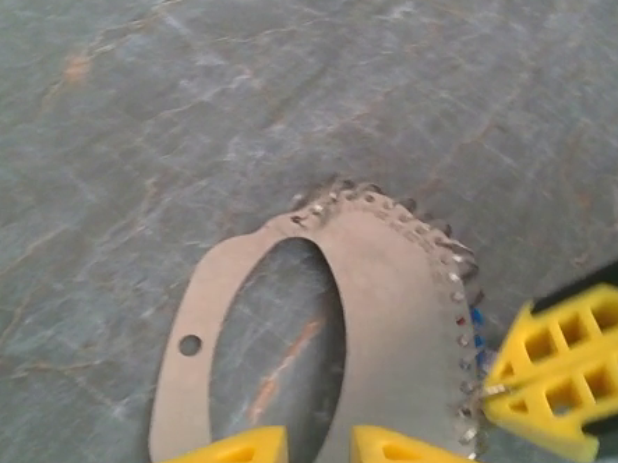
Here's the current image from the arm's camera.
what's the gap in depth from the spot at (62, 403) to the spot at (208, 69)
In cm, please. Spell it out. nine centimetres
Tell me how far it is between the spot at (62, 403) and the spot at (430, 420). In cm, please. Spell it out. thirteen centimetres
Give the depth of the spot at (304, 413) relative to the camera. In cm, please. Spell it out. twenty-two centimetres
